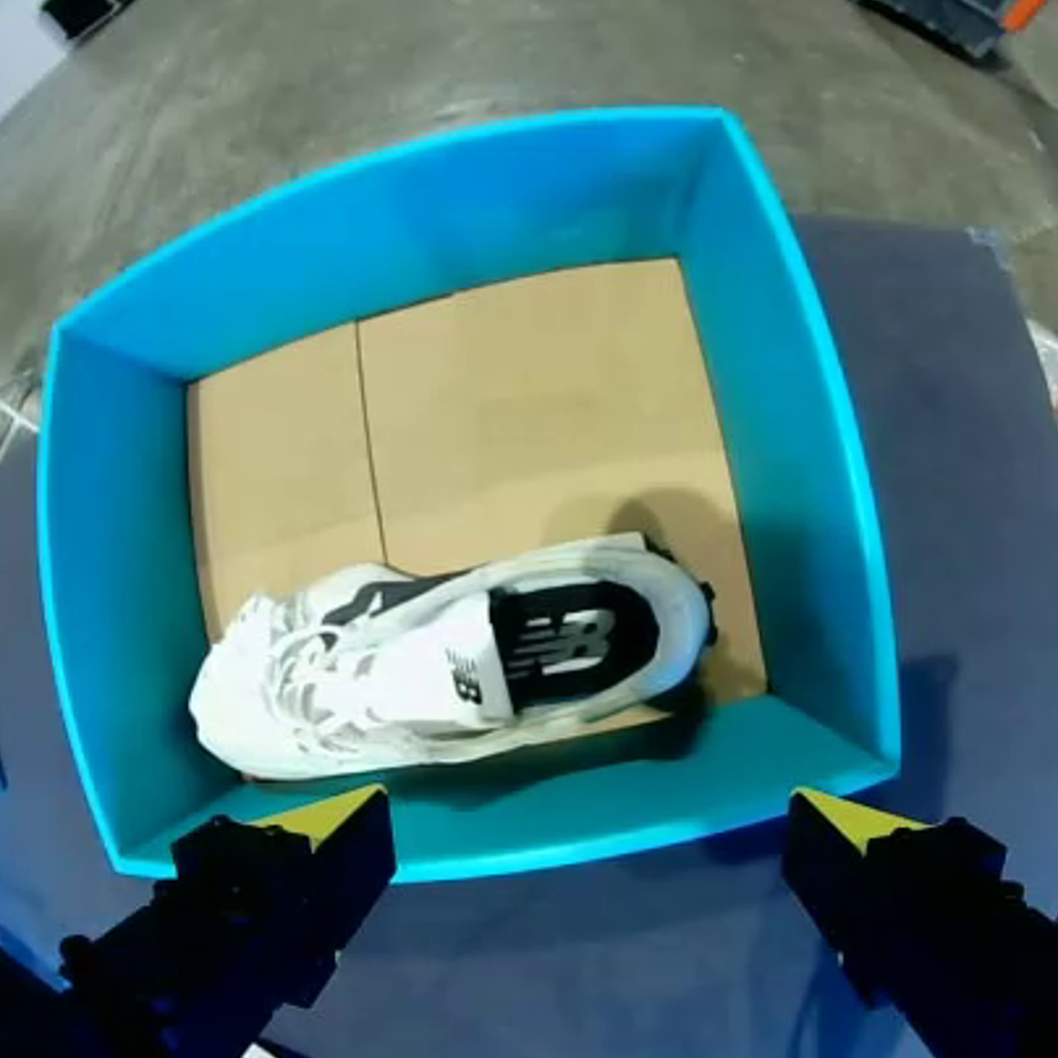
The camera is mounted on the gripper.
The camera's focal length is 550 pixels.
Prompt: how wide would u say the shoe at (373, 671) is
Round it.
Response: 8 cm.

